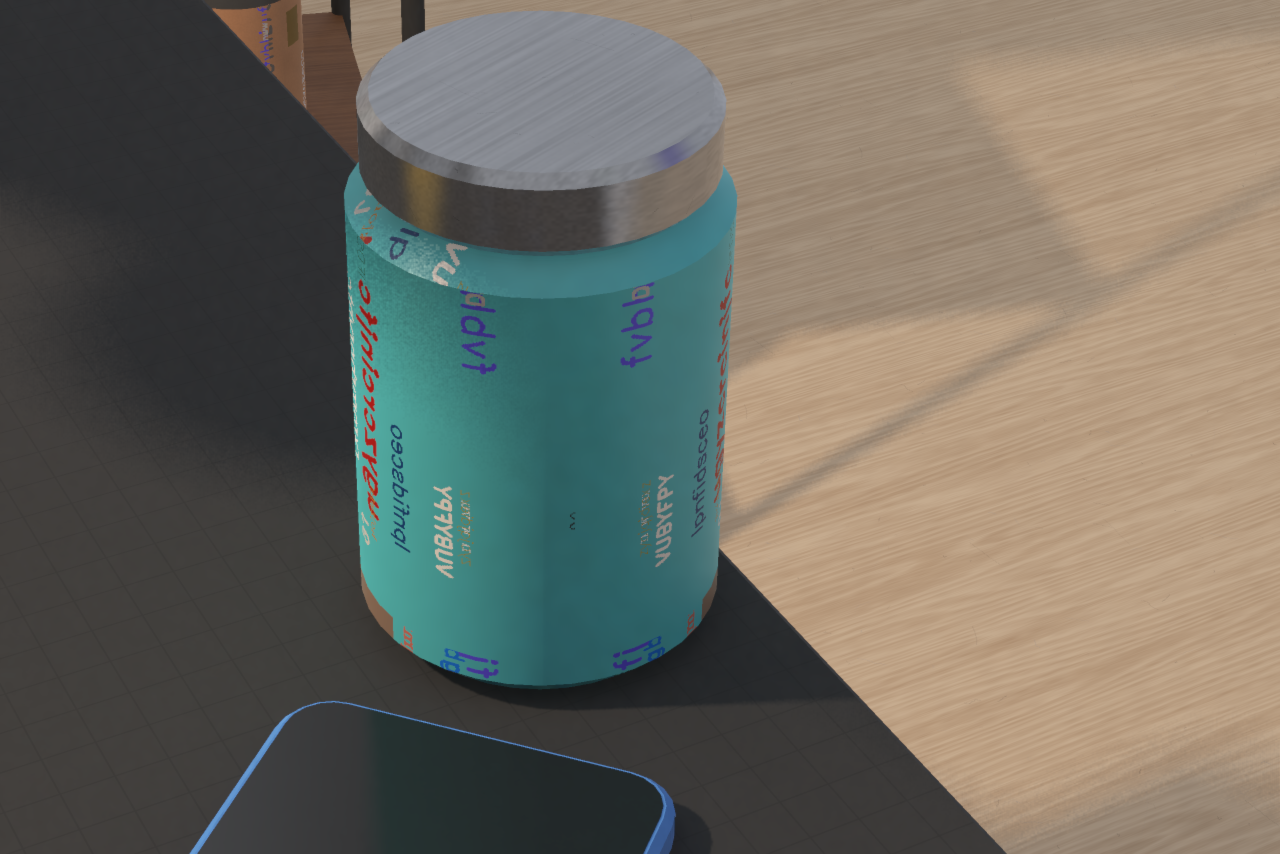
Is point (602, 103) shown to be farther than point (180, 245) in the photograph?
No

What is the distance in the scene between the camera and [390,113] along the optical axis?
0.422m

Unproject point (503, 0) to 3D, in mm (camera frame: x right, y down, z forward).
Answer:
(-111, -348, 2154)

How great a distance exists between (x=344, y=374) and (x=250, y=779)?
0.133 m

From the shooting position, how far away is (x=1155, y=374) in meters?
1.724

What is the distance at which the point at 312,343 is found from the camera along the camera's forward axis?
55.9 cm

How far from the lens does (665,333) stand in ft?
1.404

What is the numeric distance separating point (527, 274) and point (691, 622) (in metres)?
0.086

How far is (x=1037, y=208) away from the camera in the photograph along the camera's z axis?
1897mm

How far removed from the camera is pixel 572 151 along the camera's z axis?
41.3 cm

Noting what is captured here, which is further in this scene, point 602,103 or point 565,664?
point 565,664

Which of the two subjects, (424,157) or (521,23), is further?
(521,23)

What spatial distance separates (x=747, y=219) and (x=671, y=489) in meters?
1.437

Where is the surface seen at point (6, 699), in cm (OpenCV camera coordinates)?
(-11.1, 4.8, 46.3)

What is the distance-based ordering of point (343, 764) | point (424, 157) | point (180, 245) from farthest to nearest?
point (180, 245), point (343, 764), point (424, 157)

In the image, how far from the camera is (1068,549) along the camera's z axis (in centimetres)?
156.7

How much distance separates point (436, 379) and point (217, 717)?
0.078m

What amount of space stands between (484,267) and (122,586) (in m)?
0.116

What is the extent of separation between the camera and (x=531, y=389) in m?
0.425

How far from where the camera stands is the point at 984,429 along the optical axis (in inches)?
65.63

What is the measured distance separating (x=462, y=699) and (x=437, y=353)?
0.072 m

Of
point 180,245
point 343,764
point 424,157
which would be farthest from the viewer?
point 180,245

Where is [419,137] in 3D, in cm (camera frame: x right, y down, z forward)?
(-3.5, -4.6, 41.6)
